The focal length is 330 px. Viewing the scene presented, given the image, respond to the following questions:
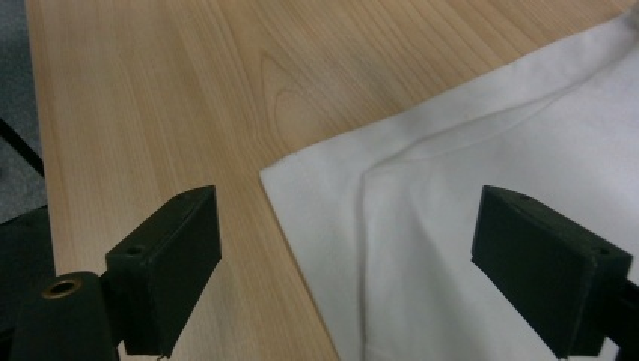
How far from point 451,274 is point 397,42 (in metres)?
0.126

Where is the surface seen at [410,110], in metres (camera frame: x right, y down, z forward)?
(0.046, -0.035, 0.163)

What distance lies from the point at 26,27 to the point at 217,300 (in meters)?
1.559

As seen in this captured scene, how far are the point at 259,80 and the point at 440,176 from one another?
107 mm

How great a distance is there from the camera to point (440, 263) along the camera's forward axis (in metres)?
0.132

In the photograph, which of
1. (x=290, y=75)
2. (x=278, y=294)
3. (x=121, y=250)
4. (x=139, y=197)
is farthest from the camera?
(x=290, y=75)

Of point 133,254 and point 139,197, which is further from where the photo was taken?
point 139,197

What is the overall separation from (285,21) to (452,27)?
97 mm

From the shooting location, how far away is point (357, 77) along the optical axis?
0.175m

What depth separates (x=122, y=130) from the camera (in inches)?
6.82

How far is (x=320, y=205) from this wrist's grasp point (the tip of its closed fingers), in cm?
3.6

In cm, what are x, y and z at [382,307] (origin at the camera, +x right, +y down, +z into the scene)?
(2.5, 5.0, 12.8)

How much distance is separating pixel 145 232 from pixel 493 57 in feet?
0.597

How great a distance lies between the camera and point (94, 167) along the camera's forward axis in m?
0.165

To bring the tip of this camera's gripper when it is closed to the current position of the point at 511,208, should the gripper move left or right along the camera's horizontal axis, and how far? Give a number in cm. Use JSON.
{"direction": "right", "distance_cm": 3.8}

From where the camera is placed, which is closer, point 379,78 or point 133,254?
point 133,254

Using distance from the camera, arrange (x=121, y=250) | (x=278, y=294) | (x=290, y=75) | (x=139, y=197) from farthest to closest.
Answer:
(x=290, y=75) > (x=139, y=197) > (x=278, y=294) > (x=121, y=250)

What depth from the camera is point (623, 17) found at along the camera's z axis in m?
0.176

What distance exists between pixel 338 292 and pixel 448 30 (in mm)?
153

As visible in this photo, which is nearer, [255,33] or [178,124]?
[178,124]

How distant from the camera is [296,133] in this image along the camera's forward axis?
0.537 ft

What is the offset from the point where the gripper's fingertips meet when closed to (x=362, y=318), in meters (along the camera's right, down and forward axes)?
(0.008, 0.047, 0.015)

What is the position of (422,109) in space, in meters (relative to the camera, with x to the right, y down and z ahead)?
(0.052, -0.035, 0.163)

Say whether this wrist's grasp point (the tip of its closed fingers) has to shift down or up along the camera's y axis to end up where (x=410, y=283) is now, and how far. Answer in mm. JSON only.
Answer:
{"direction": "down", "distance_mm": 35}

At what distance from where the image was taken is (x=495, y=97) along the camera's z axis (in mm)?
162

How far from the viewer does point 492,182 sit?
0.144 meters

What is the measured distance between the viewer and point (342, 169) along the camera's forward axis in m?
0.153
